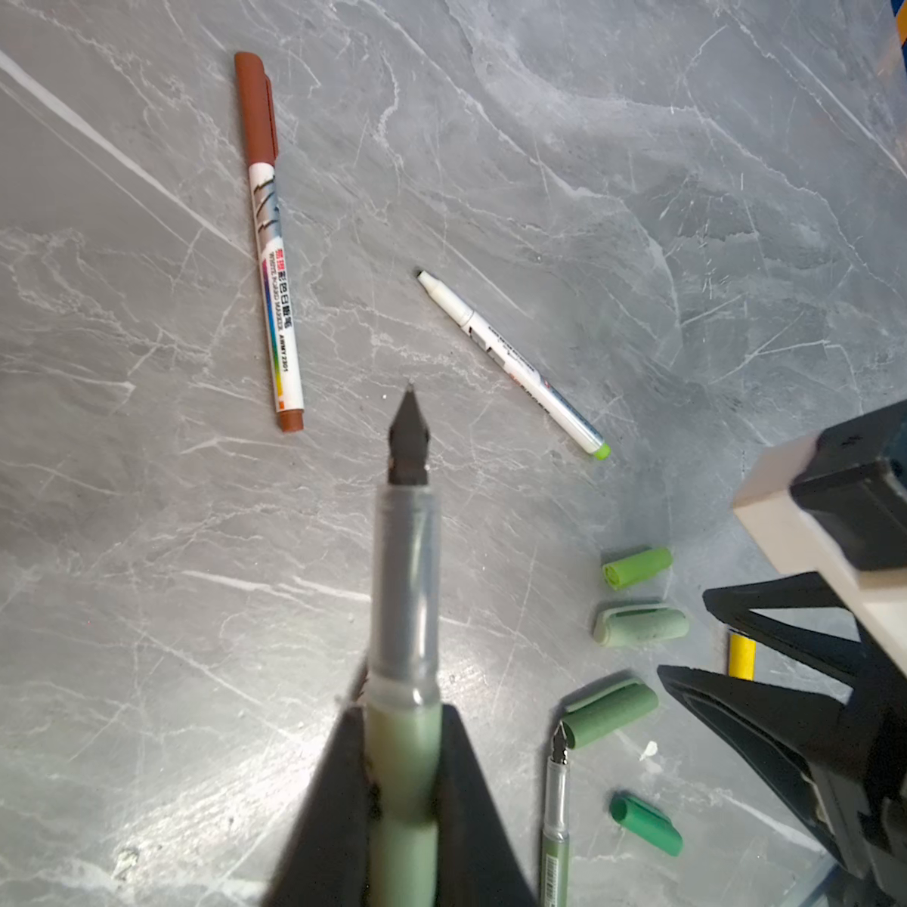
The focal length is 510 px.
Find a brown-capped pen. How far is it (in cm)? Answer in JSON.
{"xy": [270, 235], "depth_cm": 20.0}
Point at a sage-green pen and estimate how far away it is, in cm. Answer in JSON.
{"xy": [404, 596], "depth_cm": 7.4}
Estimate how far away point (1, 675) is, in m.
0.16
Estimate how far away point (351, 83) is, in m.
0.23
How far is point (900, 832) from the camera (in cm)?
14.3
